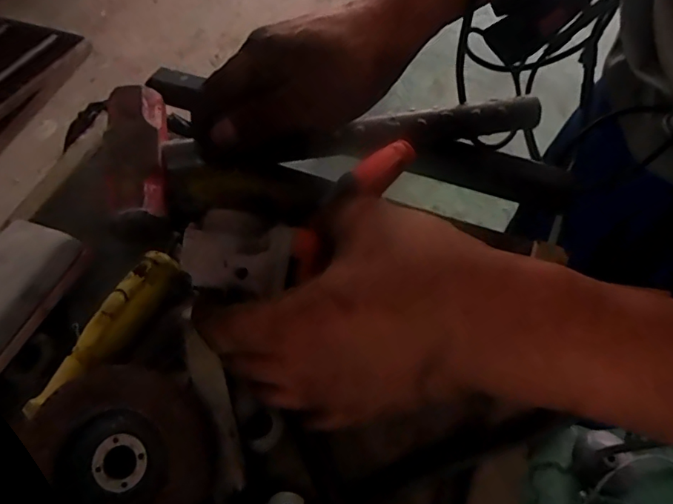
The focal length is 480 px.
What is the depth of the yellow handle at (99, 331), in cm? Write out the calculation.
Edge pixels: (168, 254), (30, 418)
Actual size: about 12.7 cm
Apparent size = sqrt((168 - 30)^2 + (418 - 254)^2) = 214 px
Depth = focal length * actual size / apparent size = 480 * 12.7 / 214 = 28.5 cm
